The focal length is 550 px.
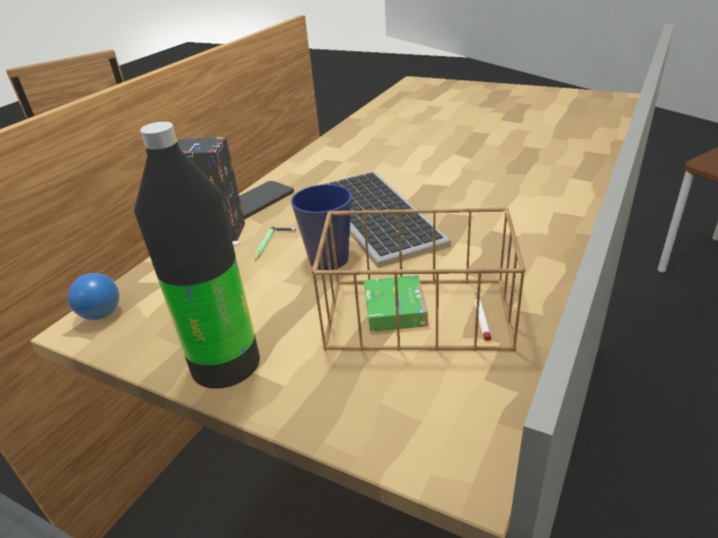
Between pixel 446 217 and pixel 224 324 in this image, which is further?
pixel 446 217

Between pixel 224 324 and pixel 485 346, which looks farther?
pixel 485 346

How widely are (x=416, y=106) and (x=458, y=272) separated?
940mm

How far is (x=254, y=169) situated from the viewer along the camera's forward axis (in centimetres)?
169.5

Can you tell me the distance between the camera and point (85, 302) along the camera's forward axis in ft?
2.50

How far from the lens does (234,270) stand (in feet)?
2.02

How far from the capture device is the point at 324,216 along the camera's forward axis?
0.79 metres

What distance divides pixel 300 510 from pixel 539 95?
1272mm

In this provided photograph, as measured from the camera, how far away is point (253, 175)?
5.555 feet

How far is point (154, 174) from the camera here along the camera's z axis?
0.54 m

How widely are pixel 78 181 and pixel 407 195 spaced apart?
2.286ft

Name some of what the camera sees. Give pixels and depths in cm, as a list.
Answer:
- ball [94, 296]: 76.3 cm
- cup [316, 221]: 80.1 cm
- box [385, 303]: 74.2 cm
- phone [263, 197]: 107.0 cm

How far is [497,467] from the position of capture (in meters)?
0.55

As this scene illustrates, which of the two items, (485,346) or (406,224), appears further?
(406,224)

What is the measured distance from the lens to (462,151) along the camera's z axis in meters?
1.20

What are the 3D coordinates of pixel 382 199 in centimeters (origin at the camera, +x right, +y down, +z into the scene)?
(4.3, -12.5, 100.6)

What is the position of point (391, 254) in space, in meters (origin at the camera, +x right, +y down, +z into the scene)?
(0.050, -0.022, 0.861)

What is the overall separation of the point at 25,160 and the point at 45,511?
2.637 feet
